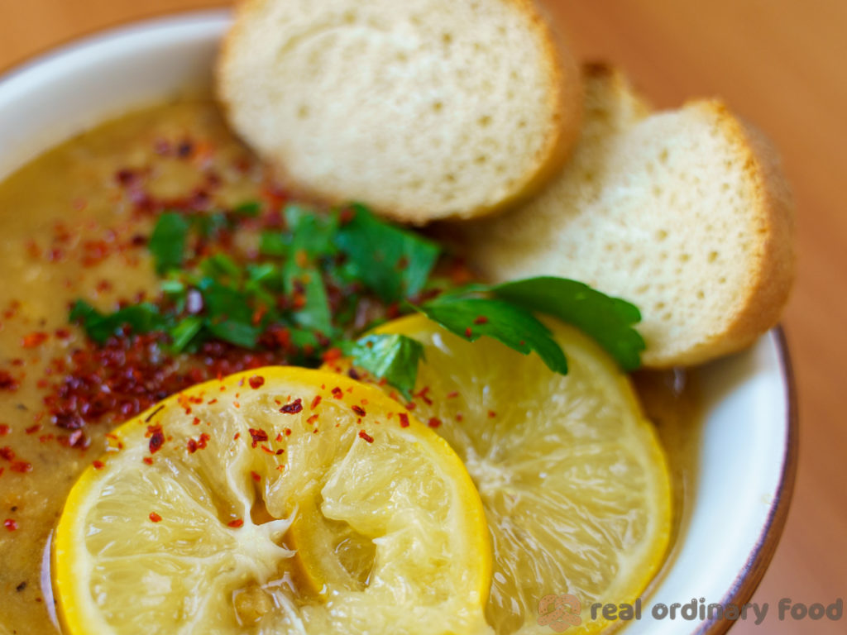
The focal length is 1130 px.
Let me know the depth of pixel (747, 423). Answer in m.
About 0.151m.

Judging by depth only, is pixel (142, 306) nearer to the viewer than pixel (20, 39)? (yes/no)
Yes.

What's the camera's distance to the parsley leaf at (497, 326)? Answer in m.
About 0.146m.

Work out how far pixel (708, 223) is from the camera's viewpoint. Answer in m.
About 0.154m.

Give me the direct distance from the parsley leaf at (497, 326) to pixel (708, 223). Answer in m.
About 0.033m.

